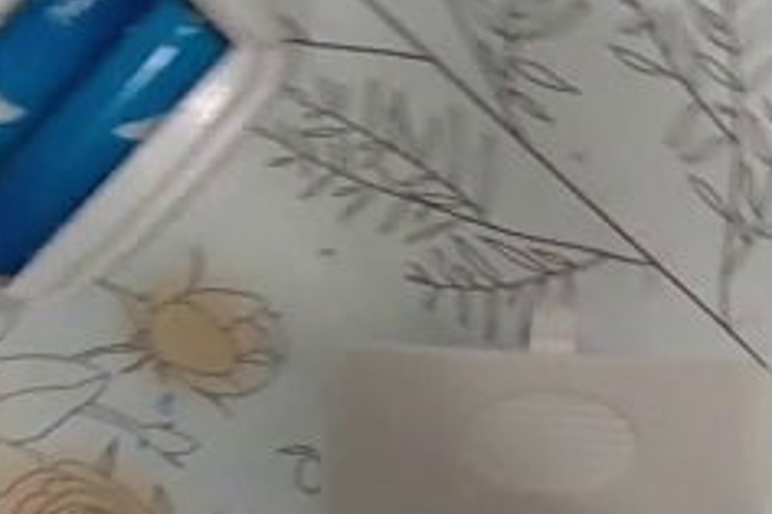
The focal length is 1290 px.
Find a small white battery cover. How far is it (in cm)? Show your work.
Position in the image: (544, 492)
Edges: (322, 489), (763, 503)
Size in the image = sqrt((763 - 322)**2 + (503 - 489)**2) = 441 px
Actual size ~ 5.1 cm
Depth = focal length * actual size / size in the image = 1290 * 5.1 / 441 = 14.9 cm
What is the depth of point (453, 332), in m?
0.179
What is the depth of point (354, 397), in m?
0.145
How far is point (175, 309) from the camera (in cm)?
17.8
